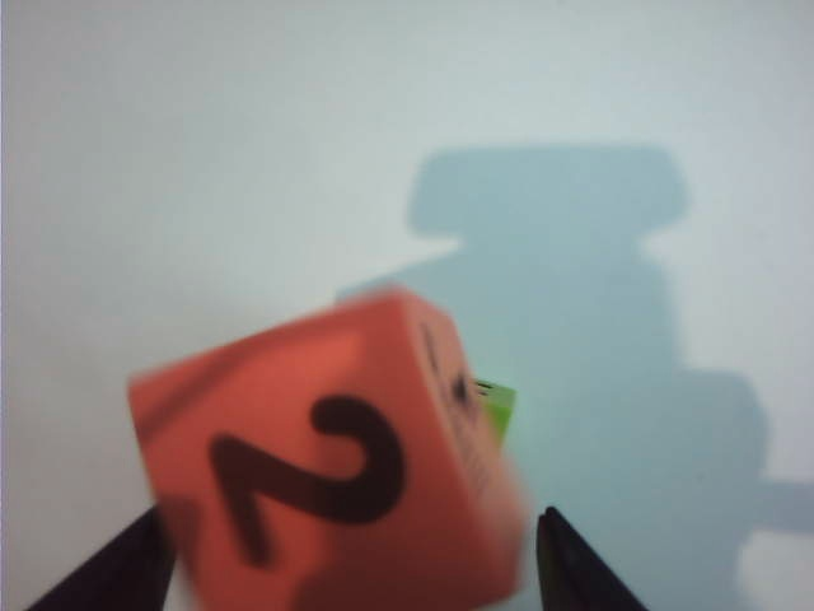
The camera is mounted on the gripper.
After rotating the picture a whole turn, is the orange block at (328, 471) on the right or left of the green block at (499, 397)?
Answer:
left
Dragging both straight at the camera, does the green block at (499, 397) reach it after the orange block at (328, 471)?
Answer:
yes
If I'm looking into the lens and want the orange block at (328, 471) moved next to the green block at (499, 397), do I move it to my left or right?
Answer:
left
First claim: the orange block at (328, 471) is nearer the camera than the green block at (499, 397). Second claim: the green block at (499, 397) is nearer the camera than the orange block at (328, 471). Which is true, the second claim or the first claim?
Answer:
the first claim
